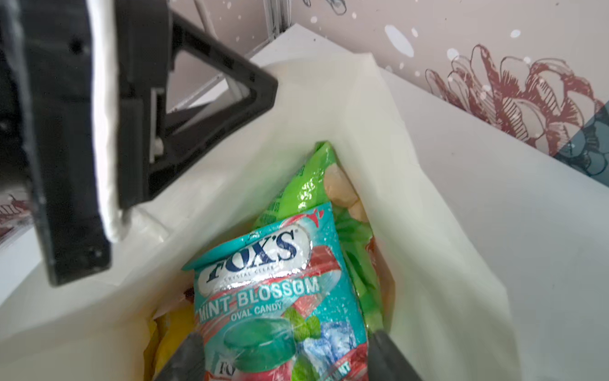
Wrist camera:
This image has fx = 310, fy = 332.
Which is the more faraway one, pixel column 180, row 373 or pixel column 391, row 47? pixel column 391, row 47
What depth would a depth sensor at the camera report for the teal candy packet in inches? roughly 8.6 inches
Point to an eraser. not in this picture
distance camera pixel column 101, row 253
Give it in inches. roughly 3.0 inches
